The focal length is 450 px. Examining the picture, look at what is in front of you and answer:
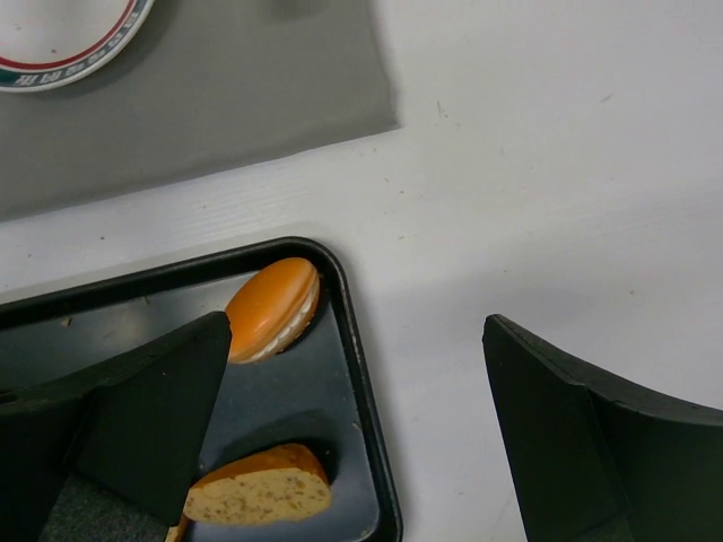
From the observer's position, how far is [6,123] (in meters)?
0.33

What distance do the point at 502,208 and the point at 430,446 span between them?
0.590ft

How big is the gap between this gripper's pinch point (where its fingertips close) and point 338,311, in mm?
171

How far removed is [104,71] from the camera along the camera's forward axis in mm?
326

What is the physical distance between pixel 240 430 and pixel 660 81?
15.77 inches

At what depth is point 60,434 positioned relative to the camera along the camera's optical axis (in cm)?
6.9

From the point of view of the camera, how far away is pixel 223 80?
322 millimetres

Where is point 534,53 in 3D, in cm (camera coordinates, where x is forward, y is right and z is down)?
(32.6, 12.1, -15.9)

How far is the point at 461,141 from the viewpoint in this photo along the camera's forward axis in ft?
1.07

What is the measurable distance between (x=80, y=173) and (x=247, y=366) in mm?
189

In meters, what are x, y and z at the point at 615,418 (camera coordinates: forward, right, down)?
(0.069, 0.038, 0.024)

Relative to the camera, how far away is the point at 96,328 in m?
0.33

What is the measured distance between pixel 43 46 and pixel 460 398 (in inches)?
15.76

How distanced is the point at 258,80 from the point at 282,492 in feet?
0.94

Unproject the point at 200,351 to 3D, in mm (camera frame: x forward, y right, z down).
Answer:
(124, -48, 24)

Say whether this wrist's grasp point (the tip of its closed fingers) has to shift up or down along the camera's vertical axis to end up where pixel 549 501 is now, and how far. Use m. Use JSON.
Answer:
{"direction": "down", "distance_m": 0.031}

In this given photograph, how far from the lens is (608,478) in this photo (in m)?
0.07

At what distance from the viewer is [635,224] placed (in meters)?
0.32

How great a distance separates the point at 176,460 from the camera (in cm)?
11.0

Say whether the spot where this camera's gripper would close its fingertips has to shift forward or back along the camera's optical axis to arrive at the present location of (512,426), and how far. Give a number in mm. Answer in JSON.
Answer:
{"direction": "back", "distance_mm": 30}

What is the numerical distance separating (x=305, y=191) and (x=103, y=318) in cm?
17.8

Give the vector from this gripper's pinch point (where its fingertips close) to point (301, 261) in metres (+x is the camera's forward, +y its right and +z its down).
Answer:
(0.143, -0.040, -0.023)
